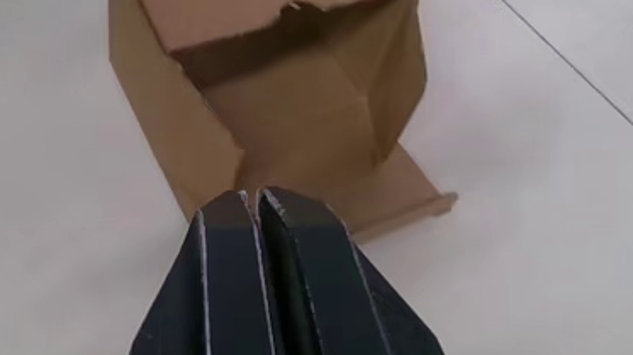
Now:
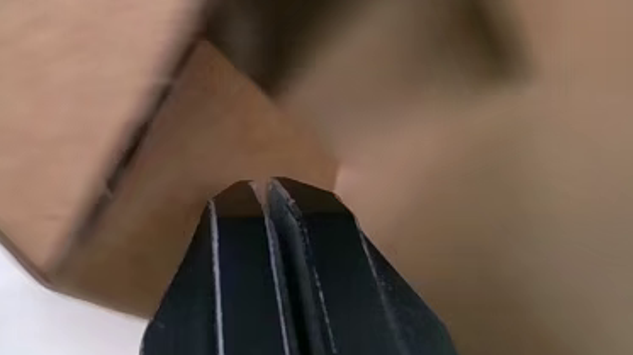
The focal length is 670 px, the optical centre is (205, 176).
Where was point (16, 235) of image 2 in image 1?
moved
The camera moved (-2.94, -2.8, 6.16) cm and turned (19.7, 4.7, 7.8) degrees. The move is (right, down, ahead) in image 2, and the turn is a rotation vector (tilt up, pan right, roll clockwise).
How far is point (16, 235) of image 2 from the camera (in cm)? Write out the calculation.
Match in image 1: it moved, so can't triangulate
Depth by eye ≈ 8.3 cm
